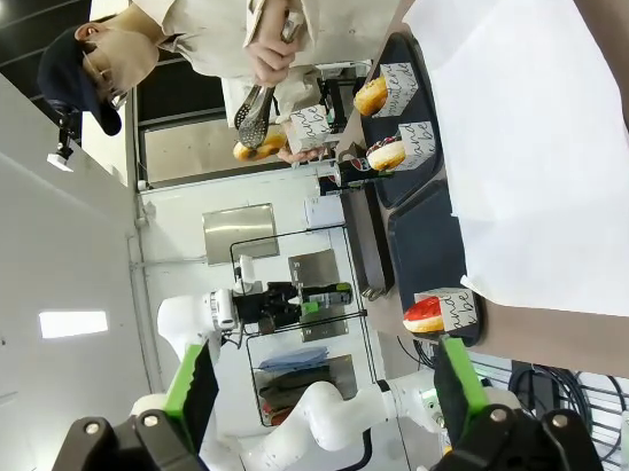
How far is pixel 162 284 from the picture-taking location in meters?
3.513

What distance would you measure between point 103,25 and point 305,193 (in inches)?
125.54

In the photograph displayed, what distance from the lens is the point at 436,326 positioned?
58.6 cm

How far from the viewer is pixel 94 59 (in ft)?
2.108

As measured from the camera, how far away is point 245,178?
3.785 metres

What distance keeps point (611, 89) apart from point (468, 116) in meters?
0.220

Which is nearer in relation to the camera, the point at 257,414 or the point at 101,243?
the point at 101,243

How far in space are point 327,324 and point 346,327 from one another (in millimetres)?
169

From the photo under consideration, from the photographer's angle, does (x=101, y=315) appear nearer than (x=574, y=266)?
No

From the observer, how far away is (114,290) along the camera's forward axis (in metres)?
2.829

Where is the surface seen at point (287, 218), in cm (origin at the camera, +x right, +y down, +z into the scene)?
(-24.5, -15.6, 376.3)

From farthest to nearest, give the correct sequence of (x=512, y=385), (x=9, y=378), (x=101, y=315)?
(x=101, y=315) → (x=9, y=378) → (x=512, y=385)

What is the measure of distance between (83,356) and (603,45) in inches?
105.09

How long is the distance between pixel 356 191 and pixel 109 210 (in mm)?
2504

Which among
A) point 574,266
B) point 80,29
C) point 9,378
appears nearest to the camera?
point 574,266

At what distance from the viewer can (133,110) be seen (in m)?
3.589

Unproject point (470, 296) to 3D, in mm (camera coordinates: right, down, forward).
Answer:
(228, 89, 578)

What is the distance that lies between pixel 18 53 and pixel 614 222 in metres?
4.184

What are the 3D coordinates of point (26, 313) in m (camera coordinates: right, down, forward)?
(-1.454, 0.397, 1.726)

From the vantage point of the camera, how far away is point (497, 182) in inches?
16.93

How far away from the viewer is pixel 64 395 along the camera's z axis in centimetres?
185.9

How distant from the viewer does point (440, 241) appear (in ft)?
2.212

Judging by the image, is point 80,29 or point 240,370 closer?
point 80,29
